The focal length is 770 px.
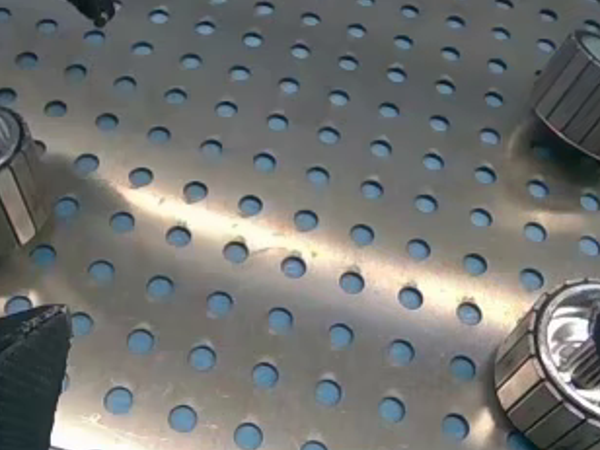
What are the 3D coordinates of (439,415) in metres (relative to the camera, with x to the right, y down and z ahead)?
(0.034, 0.047, 0.190)

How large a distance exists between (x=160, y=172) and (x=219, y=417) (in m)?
0.07

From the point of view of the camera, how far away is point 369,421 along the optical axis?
0.611 feet

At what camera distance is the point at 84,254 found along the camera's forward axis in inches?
7.83

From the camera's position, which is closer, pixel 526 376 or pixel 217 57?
pixel 526 376

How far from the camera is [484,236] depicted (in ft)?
0.74

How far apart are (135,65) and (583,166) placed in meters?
0.14

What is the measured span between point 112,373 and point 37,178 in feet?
0.18

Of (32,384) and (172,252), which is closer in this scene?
(32,384)

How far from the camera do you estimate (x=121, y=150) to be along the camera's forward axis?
0.22m

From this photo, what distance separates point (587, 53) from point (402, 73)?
0.06 m

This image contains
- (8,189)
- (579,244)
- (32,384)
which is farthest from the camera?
(579,244)

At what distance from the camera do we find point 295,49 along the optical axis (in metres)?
0.26

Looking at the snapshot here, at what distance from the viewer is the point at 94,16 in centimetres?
19.5

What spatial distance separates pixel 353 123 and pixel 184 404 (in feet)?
0.34

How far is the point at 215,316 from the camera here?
195 mm

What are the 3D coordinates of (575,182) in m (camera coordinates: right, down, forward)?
(0.084, -0.013, 0.243)

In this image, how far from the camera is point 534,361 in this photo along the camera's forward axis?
0.581ft

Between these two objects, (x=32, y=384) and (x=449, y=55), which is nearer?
(x=32, y=384)

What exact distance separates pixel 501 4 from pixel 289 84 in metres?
0.09

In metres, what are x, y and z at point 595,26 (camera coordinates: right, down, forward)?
(0.107, -0.072, 0.287)

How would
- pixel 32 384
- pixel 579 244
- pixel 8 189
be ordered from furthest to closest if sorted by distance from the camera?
1. pixel 579 244
2. pixel 8 189
3. pixel 32 384

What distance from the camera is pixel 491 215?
23.0 centimetres
